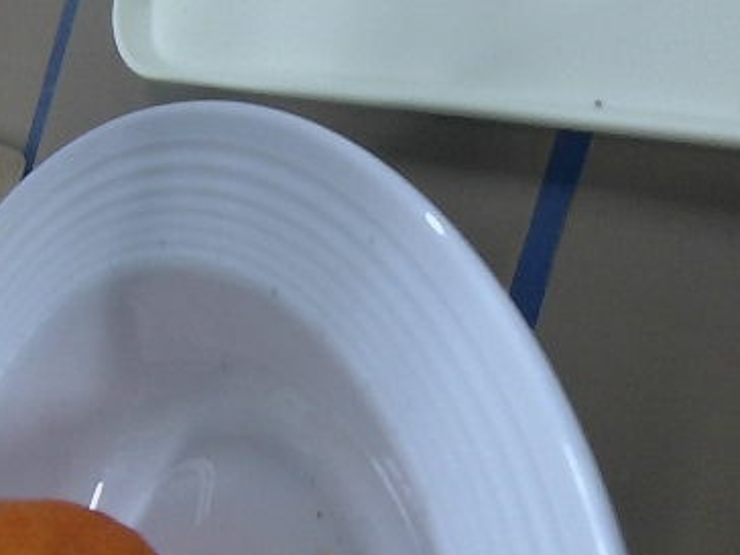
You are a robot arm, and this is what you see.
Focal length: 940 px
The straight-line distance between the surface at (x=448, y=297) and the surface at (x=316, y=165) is 0.035 m.
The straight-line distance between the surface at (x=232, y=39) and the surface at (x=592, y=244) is 0.153 m.
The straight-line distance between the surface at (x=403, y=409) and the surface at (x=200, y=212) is 0.060 m.
